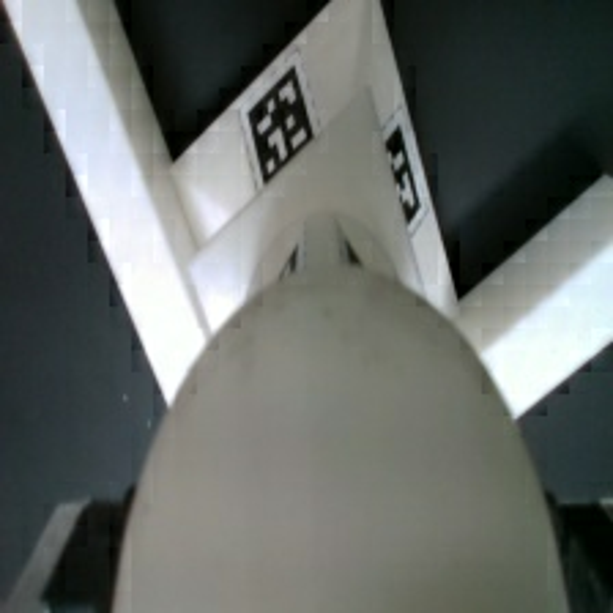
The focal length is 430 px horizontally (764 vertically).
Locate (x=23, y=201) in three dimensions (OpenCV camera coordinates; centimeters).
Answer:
(-11.9, -2.3, 18.0)

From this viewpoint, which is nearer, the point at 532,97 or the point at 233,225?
the point at 233,225

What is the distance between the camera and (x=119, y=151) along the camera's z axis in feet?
0.476

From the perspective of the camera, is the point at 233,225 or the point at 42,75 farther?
the point at 42,75

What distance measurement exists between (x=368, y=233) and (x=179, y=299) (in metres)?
0.075

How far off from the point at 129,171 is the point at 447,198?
122 mm

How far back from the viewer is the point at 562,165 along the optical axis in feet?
0.580

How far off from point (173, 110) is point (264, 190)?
0.243 feet

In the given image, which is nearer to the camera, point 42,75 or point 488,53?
point 42,75

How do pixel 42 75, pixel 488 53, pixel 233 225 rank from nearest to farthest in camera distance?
pixel 233 225 < pixel 42 75 < pixel 488 53

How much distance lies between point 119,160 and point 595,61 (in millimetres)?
179

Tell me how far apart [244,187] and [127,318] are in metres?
0.068

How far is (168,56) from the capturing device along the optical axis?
168 millimetres

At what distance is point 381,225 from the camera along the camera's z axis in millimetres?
117

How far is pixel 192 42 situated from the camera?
16.7 centimetres

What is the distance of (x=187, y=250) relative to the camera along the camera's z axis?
0.163m

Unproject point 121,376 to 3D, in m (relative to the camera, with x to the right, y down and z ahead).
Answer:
(-0.085, 0.019, 0.194)

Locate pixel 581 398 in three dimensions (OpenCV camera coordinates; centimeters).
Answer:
(12.2, 2.5, 19.6)

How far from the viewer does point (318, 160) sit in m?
0.114

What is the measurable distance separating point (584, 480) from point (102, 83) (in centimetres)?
22.4

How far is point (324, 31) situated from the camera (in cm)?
15.6

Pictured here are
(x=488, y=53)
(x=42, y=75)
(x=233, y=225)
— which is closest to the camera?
(x=233, y=225)

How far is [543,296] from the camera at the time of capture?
15.7cm
